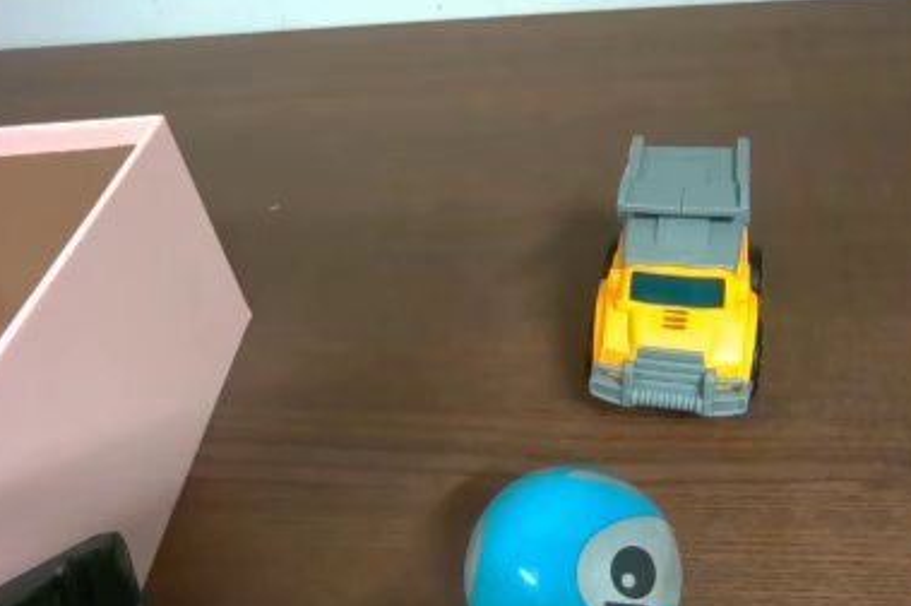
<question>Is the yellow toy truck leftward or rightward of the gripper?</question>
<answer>right</answer>
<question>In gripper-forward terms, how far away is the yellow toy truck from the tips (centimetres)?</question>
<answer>17.7 cm</answer>
